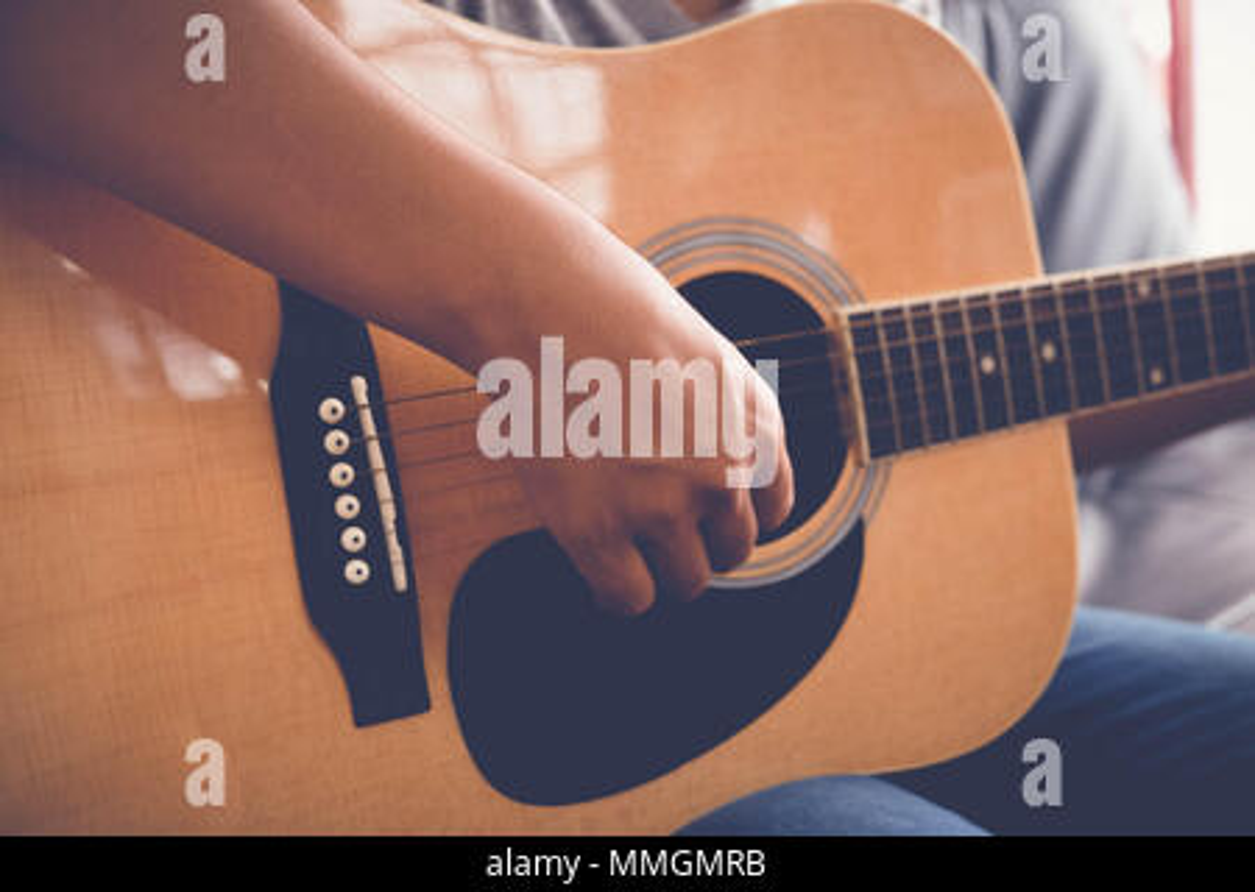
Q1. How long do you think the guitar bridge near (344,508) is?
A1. 6.1 inches

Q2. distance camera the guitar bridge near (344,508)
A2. 15.1 inches

